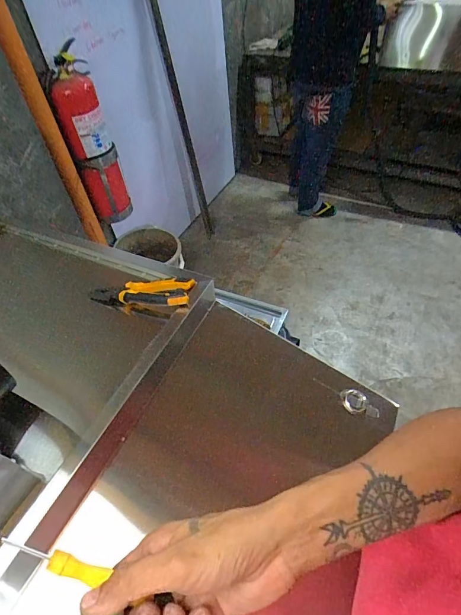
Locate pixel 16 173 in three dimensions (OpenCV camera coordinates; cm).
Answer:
(-62.0, -38.8, 105.8)

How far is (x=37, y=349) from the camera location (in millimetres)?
965

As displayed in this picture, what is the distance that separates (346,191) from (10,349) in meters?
1.943

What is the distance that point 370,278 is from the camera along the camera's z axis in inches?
75.00

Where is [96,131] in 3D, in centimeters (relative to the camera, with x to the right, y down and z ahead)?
(-46.7, -61.3, 126.8)

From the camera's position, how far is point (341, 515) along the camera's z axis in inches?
11.15

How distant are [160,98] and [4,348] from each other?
1216 mm

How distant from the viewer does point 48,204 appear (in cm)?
119.2

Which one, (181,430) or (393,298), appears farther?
(393,298)

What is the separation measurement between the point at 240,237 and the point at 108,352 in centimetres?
125.1

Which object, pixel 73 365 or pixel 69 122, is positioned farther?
pixel 69 122

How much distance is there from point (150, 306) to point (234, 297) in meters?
0.751

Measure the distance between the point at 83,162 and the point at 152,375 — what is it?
41.97 inches

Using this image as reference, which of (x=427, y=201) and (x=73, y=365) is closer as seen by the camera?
(x=73, y=365)

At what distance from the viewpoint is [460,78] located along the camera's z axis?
1.420m

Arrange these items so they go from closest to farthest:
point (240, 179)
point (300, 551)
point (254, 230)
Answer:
point (300, 551)
point (254, 230)
point (240, 179)

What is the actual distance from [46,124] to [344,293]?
56.77 inches

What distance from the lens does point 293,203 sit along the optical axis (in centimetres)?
241.5

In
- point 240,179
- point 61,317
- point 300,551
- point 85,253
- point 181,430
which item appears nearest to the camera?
point 300,551

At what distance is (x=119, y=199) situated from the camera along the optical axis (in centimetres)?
145.4

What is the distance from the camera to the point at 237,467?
0.565 meters

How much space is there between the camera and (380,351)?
64.23 inches

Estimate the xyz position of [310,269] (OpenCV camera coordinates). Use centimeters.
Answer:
(42.5, -20.1, 194.3)
